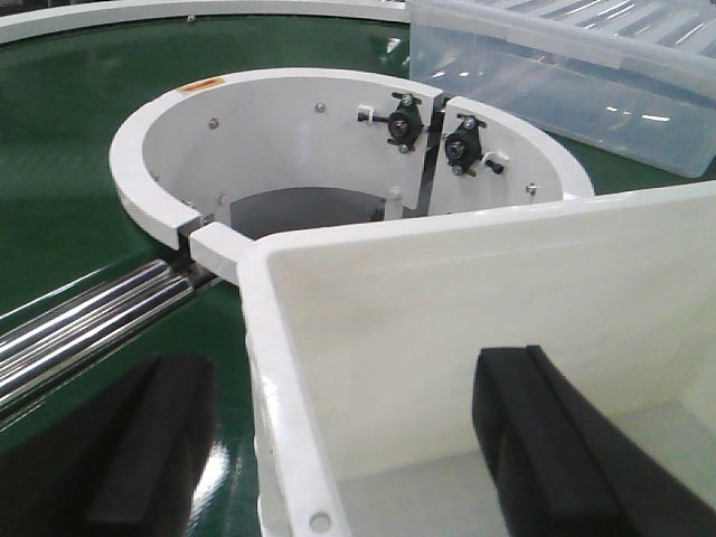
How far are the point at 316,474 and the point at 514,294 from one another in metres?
0.20

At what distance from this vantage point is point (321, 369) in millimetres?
325

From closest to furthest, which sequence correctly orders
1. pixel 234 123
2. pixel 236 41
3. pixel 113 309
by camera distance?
1. pixel 113 309
2. pixel 234 123
3. pixel 236 41

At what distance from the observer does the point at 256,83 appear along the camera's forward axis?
3.148 feet

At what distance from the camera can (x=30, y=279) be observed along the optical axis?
0.58m

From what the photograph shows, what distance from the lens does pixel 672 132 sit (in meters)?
0.81

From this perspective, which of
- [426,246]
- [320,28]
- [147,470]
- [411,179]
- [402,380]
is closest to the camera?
[147,470]

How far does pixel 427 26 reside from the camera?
1.00 metres

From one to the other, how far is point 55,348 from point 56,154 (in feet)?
1.25

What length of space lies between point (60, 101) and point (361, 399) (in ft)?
2.71

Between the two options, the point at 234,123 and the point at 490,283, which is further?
the point at 234,123

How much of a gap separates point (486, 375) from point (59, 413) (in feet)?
1.44

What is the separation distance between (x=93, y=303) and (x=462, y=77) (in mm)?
745

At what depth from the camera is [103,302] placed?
1.820ft

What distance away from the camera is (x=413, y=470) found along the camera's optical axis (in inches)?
16.29

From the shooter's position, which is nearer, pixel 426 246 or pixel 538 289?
pixel 426 246

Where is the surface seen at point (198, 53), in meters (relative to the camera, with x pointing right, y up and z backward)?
(-0.307, 0.402, -1.169)

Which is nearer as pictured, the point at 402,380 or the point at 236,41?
the point at 402,380

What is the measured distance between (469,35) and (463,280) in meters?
0.76

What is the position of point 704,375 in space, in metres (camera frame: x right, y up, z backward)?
(0.294, -0.108, -0.454)

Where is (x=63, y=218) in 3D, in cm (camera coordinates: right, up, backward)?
(-33.4, 3.0, -66.1)

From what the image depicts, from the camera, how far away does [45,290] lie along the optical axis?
56.3 centimetres

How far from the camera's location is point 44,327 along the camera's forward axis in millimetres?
524
